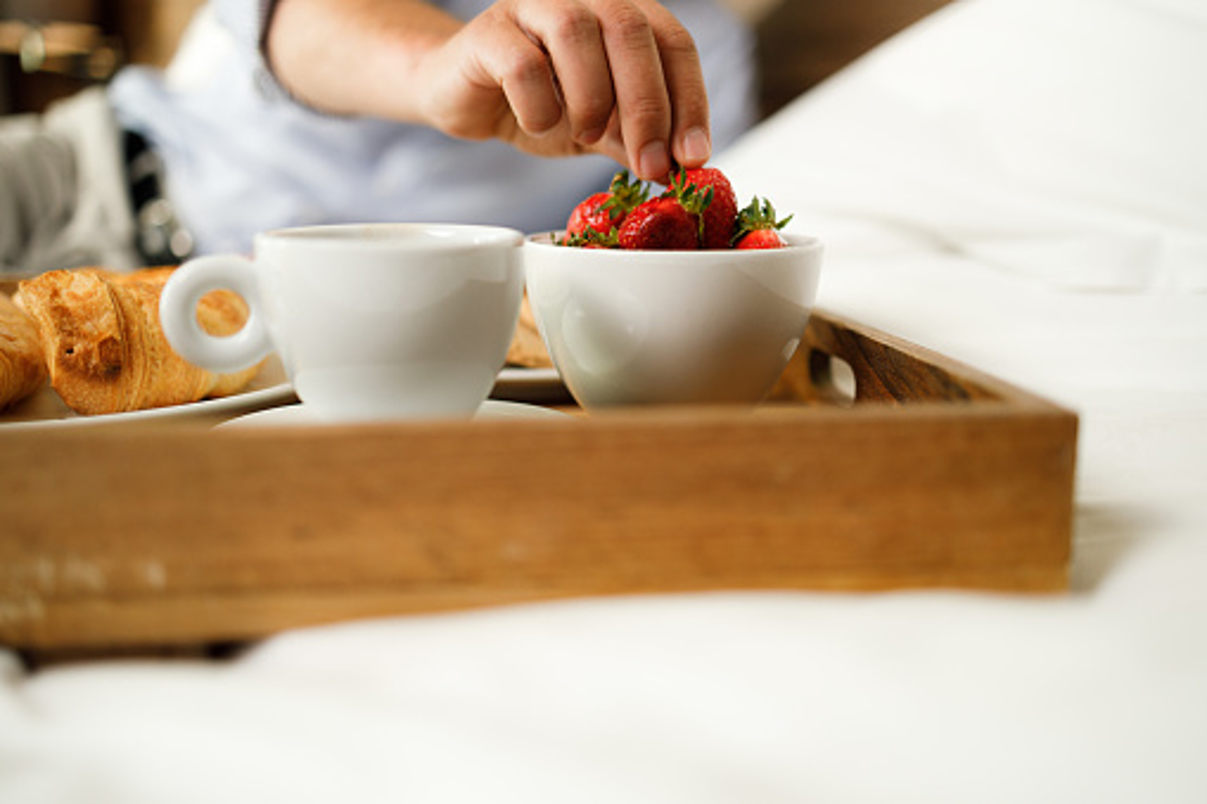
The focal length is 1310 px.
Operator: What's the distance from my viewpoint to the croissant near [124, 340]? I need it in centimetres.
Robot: ~52.1 centimetres
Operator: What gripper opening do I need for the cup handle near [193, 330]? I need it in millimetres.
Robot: ~36 millimetres
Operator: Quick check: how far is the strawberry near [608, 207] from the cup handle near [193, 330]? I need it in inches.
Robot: ~6.5 inches
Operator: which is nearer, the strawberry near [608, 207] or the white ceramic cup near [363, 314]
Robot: the white ceramic cup
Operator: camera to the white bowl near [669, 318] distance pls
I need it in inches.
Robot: ~18.8 inches
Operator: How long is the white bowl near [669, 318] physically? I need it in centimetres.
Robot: ~10.0 centimetres
